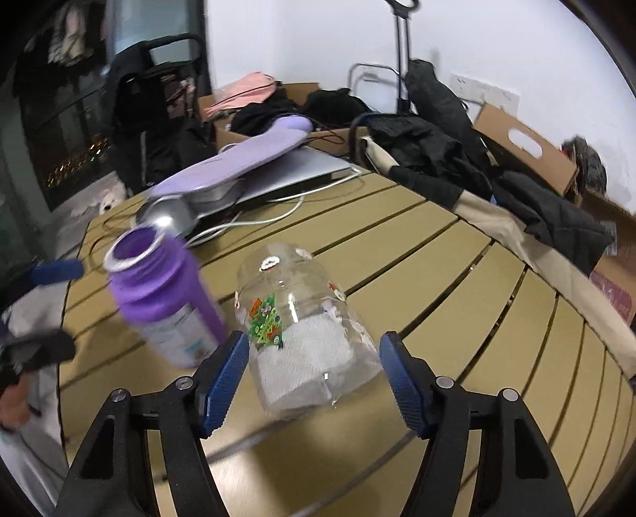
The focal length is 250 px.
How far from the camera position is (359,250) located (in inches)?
9.68

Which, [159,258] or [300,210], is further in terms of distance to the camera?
[300,210]

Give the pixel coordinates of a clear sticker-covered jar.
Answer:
(306, 330)

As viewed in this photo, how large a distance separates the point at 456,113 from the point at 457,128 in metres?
0.051

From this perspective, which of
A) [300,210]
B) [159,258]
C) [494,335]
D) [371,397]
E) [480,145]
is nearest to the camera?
[159,258]

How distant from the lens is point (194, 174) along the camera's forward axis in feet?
0.874

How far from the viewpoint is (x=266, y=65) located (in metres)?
1.191

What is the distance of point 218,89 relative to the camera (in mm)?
1145

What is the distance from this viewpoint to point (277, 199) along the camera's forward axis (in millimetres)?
315

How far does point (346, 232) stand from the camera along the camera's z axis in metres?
0.269

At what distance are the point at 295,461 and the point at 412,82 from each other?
77.5cm

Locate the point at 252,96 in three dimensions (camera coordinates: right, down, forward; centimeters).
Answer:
(-32.4, -92.2, 103.2)

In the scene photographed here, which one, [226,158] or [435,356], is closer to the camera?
[435,356]

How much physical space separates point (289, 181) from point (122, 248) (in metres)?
0.241

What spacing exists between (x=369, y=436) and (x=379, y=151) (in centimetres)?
51.0

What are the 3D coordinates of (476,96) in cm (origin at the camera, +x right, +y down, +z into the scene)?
(52.1, -55.7, 50.2)

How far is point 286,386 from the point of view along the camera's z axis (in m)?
0.103

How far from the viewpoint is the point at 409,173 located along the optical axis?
389mm
